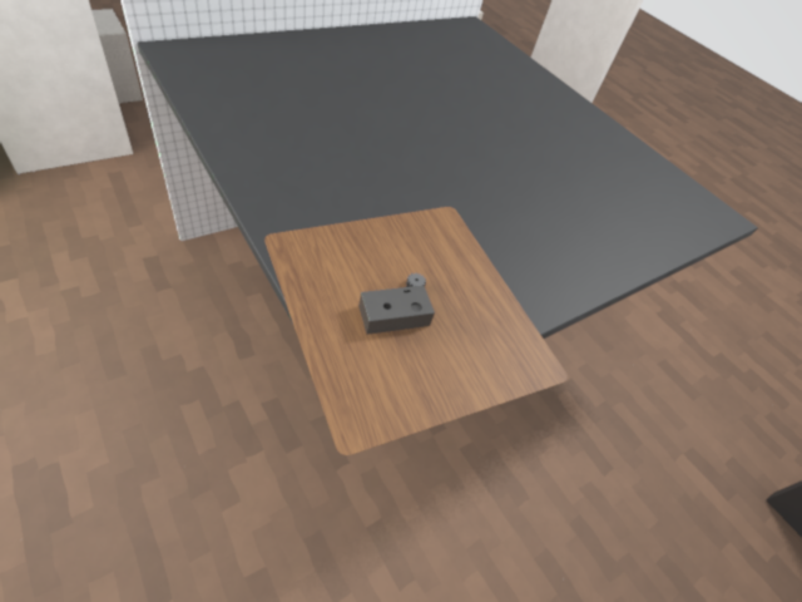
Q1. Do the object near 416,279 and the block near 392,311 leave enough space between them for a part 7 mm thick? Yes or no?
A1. Yes

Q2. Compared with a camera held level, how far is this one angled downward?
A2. Roughly 50 degrees

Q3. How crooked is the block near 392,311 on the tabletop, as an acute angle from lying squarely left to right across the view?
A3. Roughly 16 degrees

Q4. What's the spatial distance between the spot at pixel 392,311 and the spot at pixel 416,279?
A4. Roughly 116 mm

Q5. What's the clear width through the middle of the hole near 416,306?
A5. Roughly 20 mm

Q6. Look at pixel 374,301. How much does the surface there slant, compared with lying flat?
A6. Roughly 0 degrees

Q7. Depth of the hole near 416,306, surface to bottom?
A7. Roughly 6 mm

